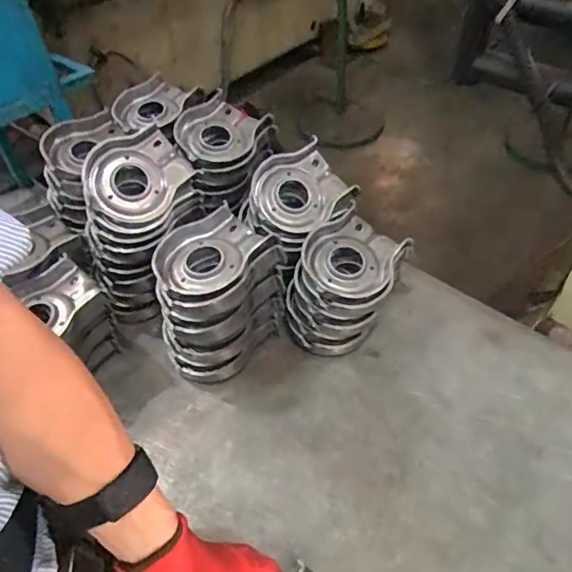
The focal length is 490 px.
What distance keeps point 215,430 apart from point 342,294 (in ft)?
0.671

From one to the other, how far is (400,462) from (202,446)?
0.207 meters

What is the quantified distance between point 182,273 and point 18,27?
940 mm

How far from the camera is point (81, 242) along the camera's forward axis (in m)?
0.585

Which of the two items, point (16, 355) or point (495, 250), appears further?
point (495, 250)

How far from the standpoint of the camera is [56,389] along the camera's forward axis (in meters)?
0.293

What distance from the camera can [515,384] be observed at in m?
0.555

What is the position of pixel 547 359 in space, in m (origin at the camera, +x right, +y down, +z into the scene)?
(0.309, 0.087, 0.576)

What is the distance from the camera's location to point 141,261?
59.1 centimetres

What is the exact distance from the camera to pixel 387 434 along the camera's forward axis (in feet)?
1.707

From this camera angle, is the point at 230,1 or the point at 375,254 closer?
the point at 375,254

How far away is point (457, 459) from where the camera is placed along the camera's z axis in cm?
50.0

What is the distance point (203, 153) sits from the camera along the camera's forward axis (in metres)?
0.637

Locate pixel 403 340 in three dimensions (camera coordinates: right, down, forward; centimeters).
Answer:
(14.6, 6.8, 60.6)

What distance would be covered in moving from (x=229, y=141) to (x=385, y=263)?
0.266 metres

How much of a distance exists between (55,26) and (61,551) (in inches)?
79.45

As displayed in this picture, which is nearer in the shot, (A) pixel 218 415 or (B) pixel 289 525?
(B) pixel 289 525

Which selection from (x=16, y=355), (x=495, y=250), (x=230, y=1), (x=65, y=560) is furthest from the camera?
(x=230, y=1)

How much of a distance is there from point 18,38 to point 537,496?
1.302m

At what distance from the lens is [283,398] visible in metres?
0.558

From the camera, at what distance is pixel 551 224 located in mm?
1351

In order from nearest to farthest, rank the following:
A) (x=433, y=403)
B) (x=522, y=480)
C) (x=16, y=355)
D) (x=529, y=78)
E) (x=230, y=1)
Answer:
(x=16, y=355), (x=529, y=78), (x=522, y=480), (x=433, y=403), (x=230, y=1)

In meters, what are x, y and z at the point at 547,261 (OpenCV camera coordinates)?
(0.748, -0.069, 1.392)
